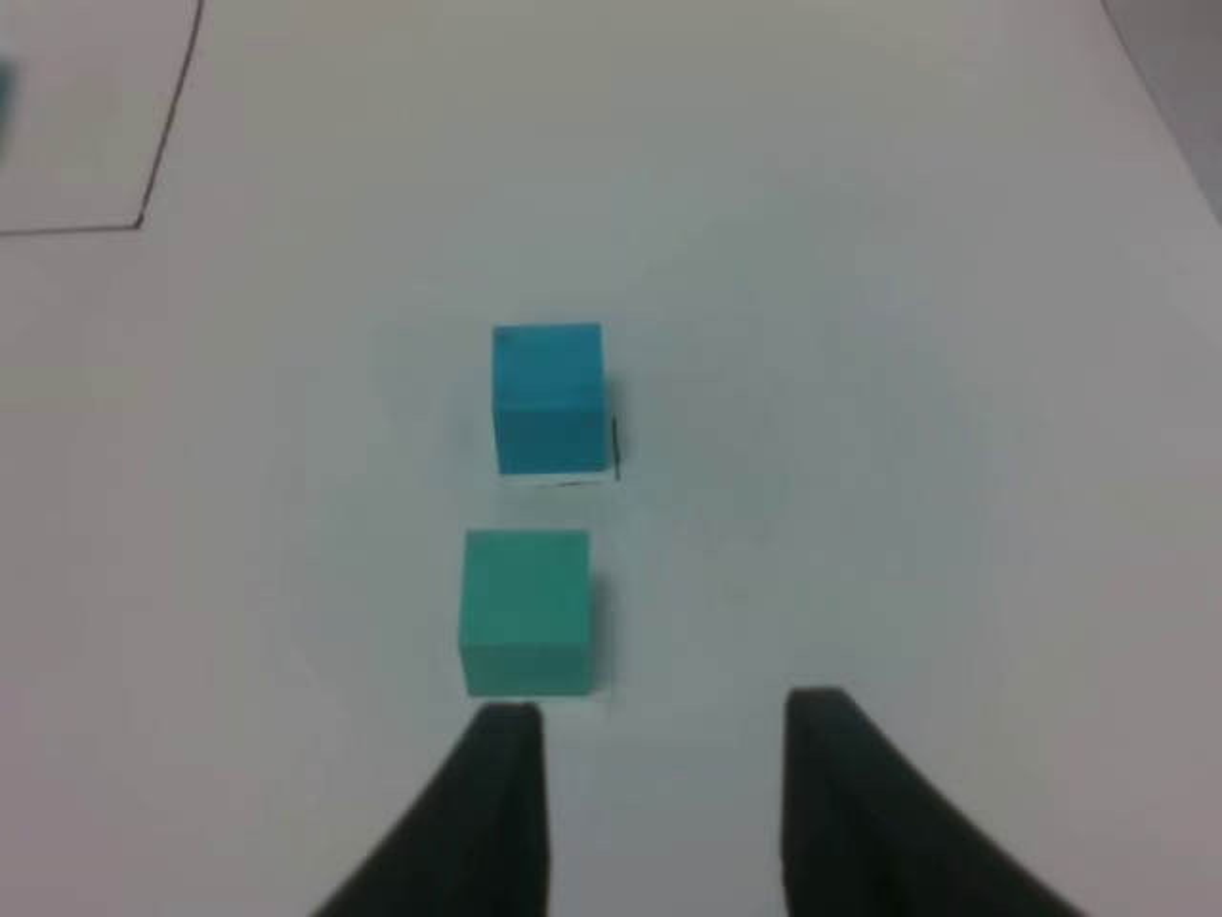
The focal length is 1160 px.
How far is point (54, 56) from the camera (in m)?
0.594
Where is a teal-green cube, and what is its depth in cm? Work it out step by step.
Pixel: (526, 612)
Edge pixels: (526, 532), (526, 696)
Size in pixels = 696 - 532 = 164 px
Real size ~ 5.4 cm
Distance = focal length * real size / size in pixels = 1160 * 5.4 / 164 = 38.2 cm
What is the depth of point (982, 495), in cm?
44.0
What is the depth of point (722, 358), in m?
0.481
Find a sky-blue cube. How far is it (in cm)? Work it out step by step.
Pixel: (550, 396)
Edge pixels: (549, 326), (553, 475)
Size in pixels = sqrt((553 - 549)**2 + (475 - 326)**2) = 149 px
Real size ~ 5.6 cm
Distance = focal length * real size / size in pixels = 1160 * 5.6 / 149 = 43.6 cm
